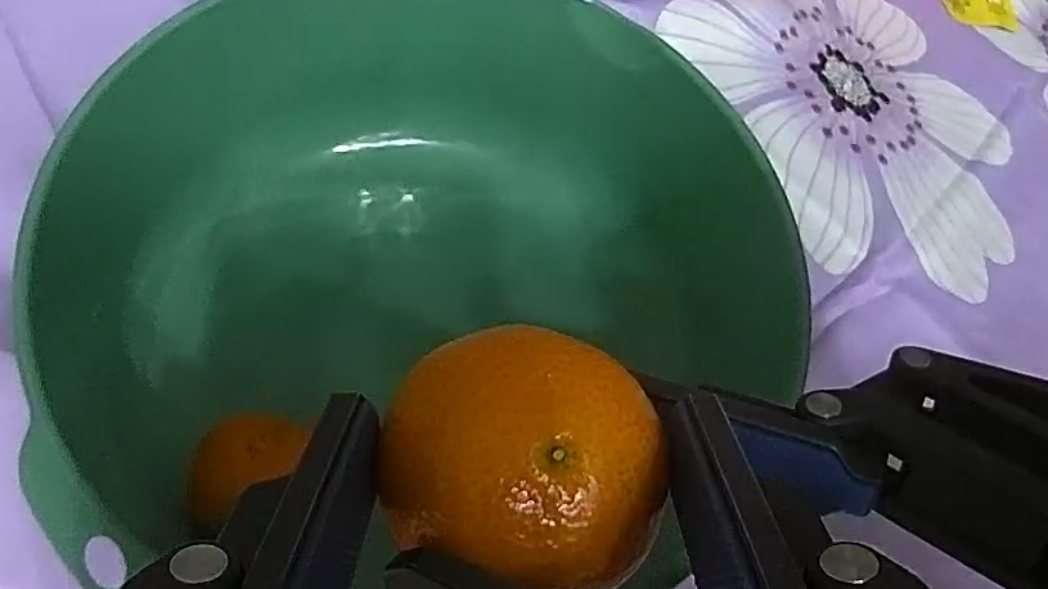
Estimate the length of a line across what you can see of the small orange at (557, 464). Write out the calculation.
Real size ≈ 4.2 cm
Endpoints: (387, 410), (664, 499)
Size in the image = √((664 - 387)² + (499 - 410)²) = 291 px
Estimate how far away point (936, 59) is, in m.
0.449
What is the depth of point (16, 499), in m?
0.176
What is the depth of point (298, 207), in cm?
26.4
